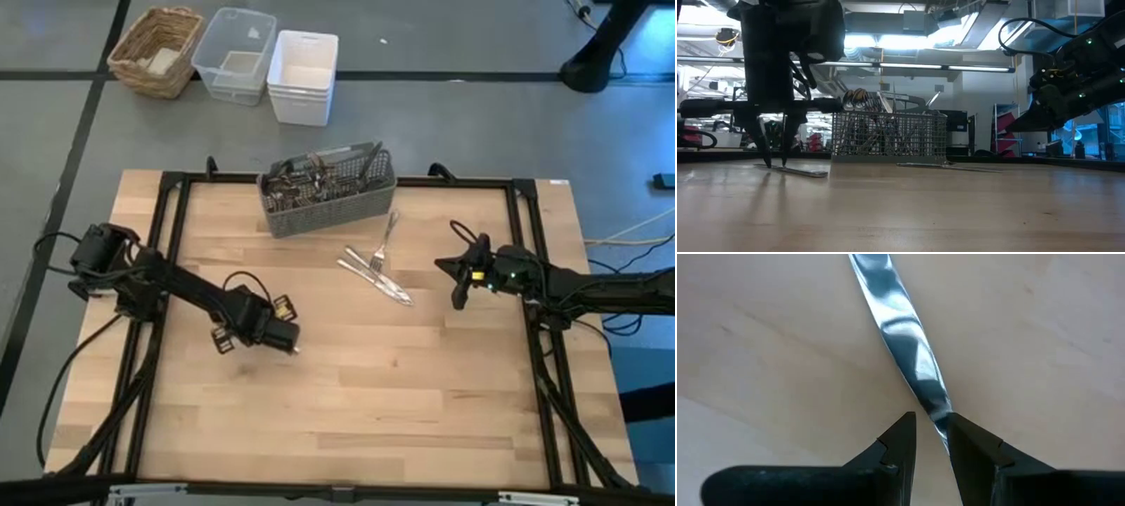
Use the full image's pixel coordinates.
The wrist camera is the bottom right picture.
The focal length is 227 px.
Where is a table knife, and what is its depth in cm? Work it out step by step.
Position in the image: (902, 345)
Opposite edges: (892, 354), (926, 339)
Size in pixels = √((926 - 892)² + (354 - 339)²) = 37 px
Real size ≈ 1.8 cm
Distance from the camera = focal length · real size / size in pixels = 227 · 1.8 / 37 = 11.0 cm
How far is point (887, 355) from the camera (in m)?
0.108
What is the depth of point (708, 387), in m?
0.103
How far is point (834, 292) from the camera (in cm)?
10.3
